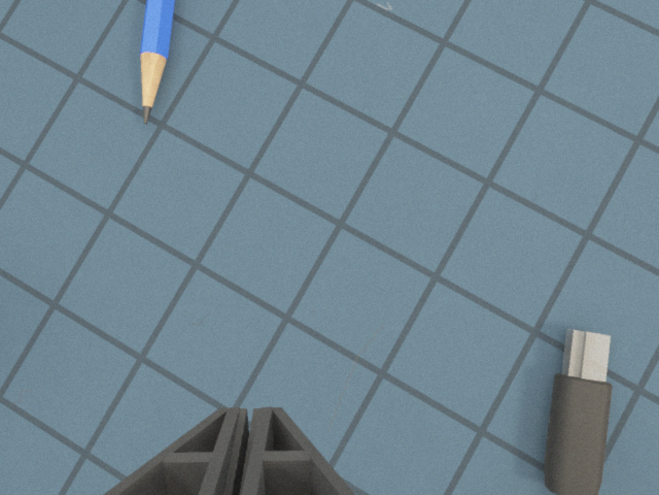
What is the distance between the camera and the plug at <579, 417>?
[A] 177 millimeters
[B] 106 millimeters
[A] 177 millimeters
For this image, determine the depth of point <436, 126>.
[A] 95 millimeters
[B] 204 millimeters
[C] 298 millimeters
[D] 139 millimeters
[B] 204 millimeters
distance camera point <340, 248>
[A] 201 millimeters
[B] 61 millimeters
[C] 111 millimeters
[A] 201 millimeters
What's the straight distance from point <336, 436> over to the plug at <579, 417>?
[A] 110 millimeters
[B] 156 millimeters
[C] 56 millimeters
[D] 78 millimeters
[D] 78 millimeters
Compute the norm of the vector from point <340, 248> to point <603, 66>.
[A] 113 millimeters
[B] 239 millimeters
[A] 113 millimeters
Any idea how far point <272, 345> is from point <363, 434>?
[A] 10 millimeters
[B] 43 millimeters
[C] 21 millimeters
[B] 43 millimeters
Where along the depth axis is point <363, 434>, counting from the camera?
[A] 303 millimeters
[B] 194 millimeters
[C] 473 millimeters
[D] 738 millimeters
[B] 194 millimeters
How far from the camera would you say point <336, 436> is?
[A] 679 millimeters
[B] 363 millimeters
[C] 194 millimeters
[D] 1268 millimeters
[C] 194 millimeters
